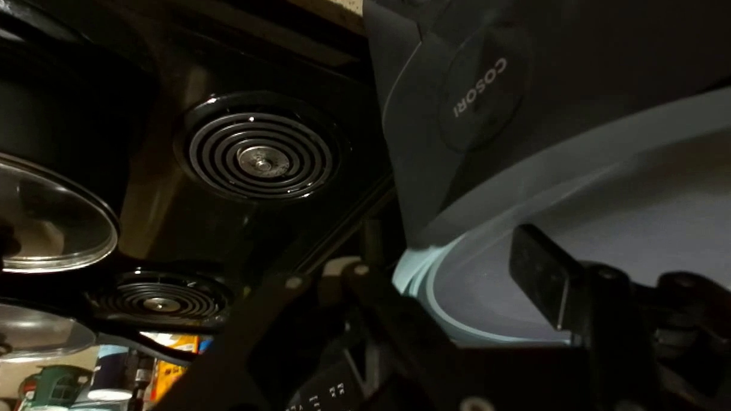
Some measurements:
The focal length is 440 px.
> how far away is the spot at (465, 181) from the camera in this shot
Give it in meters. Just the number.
0.199
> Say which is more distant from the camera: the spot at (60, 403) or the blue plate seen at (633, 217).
spot at (60, 403)
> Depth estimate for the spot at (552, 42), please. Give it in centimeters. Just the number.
17.0
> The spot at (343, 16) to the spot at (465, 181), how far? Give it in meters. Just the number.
0.273
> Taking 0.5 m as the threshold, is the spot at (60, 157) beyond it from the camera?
no
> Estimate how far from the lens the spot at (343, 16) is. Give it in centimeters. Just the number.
40.7
